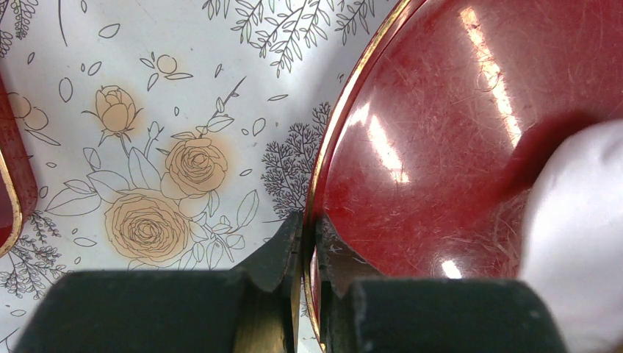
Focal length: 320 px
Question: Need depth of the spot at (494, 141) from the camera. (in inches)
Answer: 5.8 inches

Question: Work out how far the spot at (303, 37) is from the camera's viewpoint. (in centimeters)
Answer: 12.9 centimeters

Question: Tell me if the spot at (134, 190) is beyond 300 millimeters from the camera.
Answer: nope

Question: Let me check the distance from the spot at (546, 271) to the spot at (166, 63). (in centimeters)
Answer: 20.5 centimeters

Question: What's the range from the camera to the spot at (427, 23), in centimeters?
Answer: 12.6 centimeters

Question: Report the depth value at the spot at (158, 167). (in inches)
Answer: 5.6 inches

